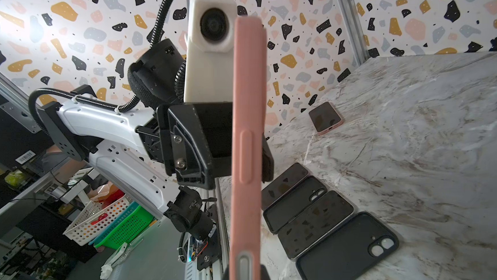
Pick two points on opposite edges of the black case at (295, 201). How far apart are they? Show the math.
Actual span ≈ 15.1 cm
Opposite edges: (267, 224), (320, 181)
Apparent span = √((320 − 267)² + (224 − 181)²) = 68 px
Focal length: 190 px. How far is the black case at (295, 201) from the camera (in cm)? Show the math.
Depth = focal length × actual span ÷ apparent span = 190 × 15.1 ÷ 68 = 42.2 cm
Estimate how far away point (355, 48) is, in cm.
73.4
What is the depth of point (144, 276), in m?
0.60
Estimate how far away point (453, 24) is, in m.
0.47
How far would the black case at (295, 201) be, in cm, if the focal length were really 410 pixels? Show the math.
Depth = focal length × actual span ÷ apparent span = 410 × 15.1 ÷ 68 = 91.0 cm
